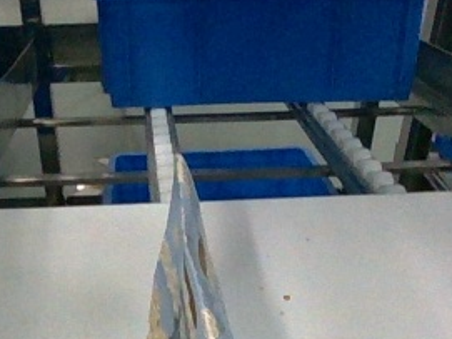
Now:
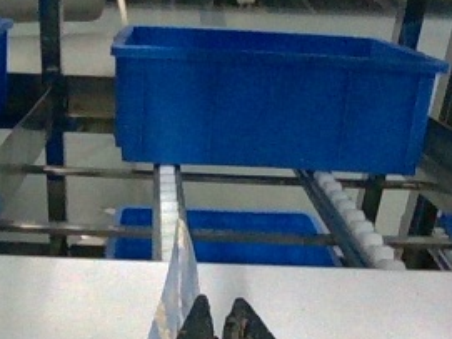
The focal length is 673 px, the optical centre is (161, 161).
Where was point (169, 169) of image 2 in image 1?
[160, 112]
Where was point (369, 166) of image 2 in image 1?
[362, 93]
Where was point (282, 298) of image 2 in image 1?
[285, 229]
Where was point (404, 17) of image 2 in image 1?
out of view
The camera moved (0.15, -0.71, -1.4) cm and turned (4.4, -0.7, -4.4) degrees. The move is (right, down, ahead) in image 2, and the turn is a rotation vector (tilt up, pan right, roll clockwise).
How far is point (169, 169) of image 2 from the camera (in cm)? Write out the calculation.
Same point in image 1: (160, 112)
Lens distortion: small
Corrected for the turn = (160, 112) rotated by (-4.4, 0.7, 4.4) degrees = (170, 164)
Disparity in y = 164 − 169 = -5 px, too small to triangulate
Estimated depth ≈ 96.3 cm
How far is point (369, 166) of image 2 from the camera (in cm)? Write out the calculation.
Same point in image 1: (362, 93)
Lens distortion: small
Corrected for the turn = (362, 93) rotated by (-4.4, 0.7, 4.4) degrees = (373, 161)
Disparity in y = 161 − 166 = -5 px, too small to triangulate
Estimated depth ≈ 99.3 cm
